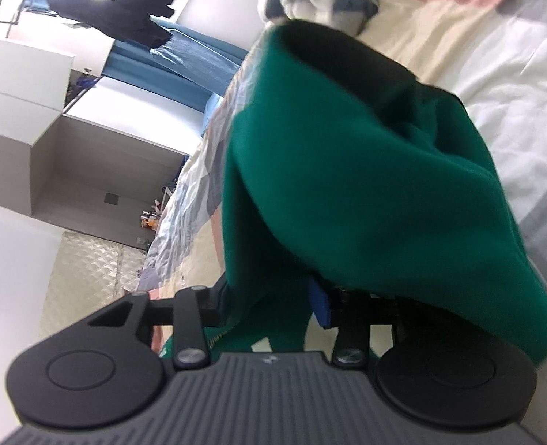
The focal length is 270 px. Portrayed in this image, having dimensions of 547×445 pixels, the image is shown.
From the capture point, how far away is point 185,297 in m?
0.089

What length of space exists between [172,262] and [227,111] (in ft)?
1.653

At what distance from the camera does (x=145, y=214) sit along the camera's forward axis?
1.570 meters

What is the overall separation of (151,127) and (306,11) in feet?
4.672

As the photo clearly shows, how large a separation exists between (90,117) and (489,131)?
1681mm

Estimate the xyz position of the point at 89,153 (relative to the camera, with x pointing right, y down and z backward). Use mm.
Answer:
(-1093, -398, -1304)

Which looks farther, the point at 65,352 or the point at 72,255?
the point at 72,255

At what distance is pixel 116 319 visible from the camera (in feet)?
0.244

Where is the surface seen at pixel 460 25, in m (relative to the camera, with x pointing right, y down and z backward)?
(0.184, -0.191, -0.163)

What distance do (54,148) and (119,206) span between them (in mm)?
574

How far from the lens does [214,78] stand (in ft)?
4.352

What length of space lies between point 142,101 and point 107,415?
204.7 centimetres

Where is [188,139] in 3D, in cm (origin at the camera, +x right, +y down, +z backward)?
(-54.8, -52.9, -162.1)

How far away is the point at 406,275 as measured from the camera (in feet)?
0.201

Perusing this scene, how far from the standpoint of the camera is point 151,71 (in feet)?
5.614

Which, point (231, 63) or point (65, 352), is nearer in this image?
point (65, 352)

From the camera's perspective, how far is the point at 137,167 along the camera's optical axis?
146.9cm

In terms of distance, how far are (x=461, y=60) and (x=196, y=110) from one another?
2135 millimetres

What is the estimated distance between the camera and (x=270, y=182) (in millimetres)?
68

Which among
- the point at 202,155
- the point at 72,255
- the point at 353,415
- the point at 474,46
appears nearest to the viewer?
the point at 353,415

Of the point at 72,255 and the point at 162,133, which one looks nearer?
the point at 72,255

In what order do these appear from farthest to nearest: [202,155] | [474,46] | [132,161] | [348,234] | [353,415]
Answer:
1. [132,161]
2. [202,155]
3. [474,46]
4. [348,234]
5. [353,415]

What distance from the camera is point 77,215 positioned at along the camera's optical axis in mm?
1266
